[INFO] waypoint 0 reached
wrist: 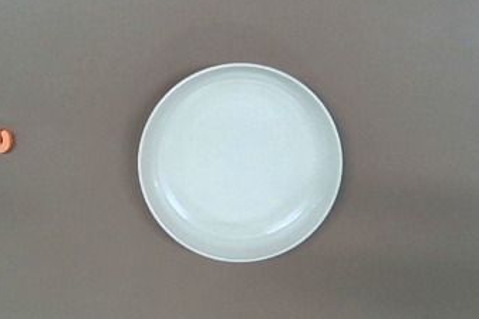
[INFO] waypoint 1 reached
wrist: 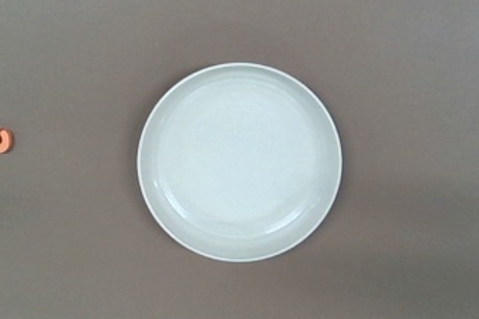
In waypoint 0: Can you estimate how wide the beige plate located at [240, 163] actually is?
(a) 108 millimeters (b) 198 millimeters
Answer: (b)
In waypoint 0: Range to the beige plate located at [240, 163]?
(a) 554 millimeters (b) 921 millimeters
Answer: (a)
